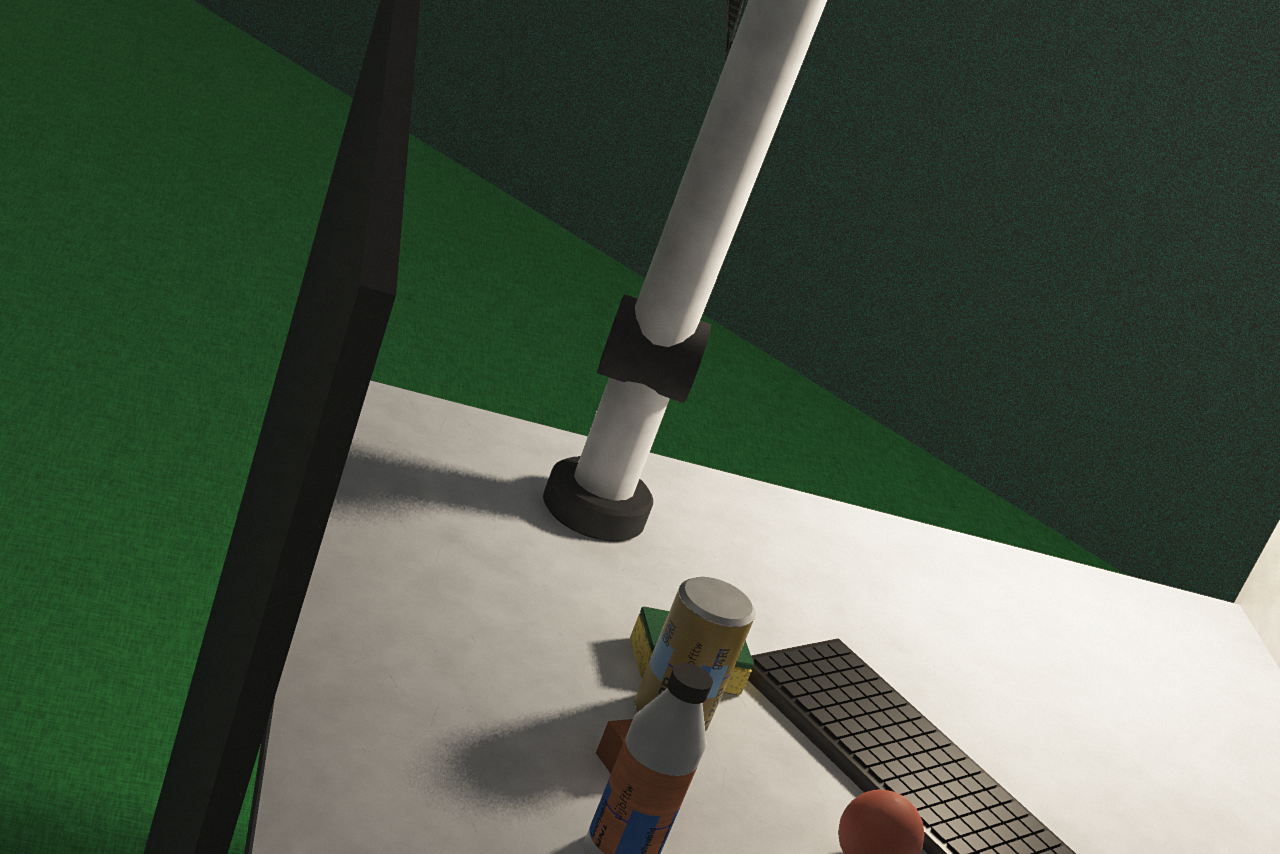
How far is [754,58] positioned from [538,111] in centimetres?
301.0

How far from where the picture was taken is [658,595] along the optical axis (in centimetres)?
181.0

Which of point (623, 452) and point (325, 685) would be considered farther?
point (623, 452)

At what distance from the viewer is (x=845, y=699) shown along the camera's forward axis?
1725 millimetres

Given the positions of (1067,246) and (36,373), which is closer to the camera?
(36,373)

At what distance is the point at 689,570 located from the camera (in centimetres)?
186.9

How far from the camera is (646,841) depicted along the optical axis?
1.424 meters

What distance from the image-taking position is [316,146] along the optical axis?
4.538 meters

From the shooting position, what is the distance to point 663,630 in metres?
1.603

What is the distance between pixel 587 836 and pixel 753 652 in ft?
1.204

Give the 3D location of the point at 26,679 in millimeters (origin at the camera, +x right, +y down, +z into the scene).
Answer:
(-798, 328, 2564)

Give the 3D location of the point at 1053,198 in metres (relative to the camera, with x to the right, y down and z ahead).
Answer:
(0.815, -0.450, 3.886)

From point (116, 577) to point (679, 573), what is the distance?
49.16 inches

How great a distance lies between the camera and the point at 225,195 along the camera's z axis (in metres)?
4.127

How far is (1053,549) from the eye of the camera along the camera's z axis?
393.8cm

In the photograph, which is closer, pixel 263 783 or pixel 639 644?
pixel 263 783

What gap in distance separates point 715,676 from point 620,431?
0.322 m
